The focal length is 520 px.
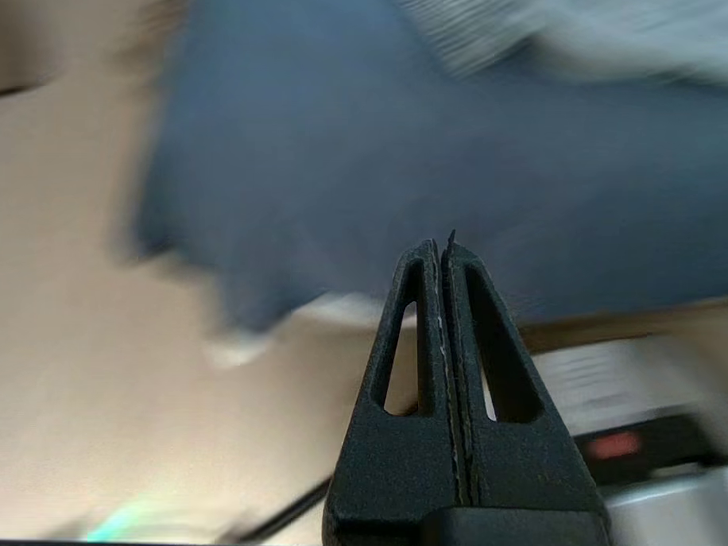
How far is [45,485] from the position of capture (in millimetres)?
812

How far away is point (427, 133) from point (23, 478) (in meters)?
0.855

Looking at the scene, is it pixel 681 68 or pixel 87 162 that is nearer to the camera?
pixel 681 68

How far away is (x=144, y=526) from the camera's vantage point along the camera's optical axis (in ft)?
2.605

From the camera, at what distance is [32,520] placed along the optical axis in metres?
0.792

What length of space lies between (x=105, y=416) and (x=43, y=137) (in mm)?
579

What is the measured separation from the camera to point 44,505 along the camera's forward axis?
801mm

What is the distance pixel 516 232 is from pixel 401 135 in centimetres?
10.2

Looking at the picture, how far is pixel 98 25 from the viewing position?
116.8 cm

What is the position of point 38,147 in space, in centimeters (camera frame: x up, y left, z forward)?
(24.6, 63.6, 104.7)

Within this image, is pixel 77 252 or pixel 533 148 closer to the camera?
pixel 533 148

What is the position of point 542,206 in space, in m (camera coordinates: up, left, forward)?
(0.042, -0.111, 0.317)

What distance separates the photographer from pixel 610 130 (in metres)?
0.316

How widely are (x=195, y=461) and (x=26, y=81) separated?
85.6 cm

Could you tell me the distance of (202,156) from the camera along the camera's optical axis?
291mm

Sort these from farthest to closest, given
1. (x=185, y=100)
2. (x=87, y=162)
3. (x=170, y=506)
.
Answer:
(x=87, y=162), (x=170, y=506), (x=185, y=100)

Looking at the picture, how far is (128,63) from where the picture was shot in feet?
3.641

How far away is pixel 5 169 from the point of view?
1.023 meters

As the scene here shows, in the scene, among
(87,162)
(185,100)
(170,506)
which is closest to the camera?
(185,100)

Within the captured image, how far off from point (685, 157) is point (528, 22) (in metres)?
0.134

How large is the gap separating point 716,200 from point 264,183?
0.296m

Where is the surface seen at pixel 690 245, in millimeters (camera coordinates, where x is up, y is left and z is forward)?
(20, -242, 367)

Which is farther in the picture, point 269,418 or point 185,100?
point 269,418
